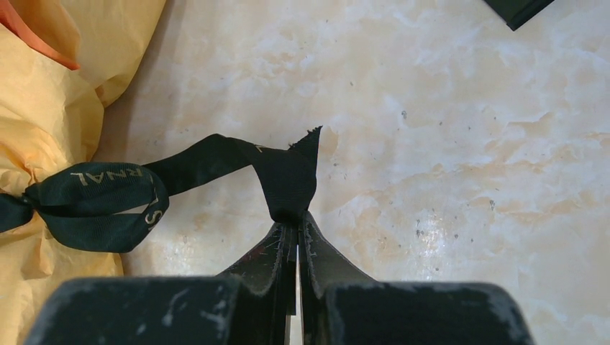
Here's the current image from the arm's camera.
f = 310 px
What's the distance to point (80, 104) from the camera position, in inches?
It's about 7.4 in away.

If I'm looking through this camera, how far away is point (26, 141), in inches?
Estimated at 7.4 in.

Please report the distance between the lens and point (528, 81). (in inches)
It's roughly 8.3 in from the lens.

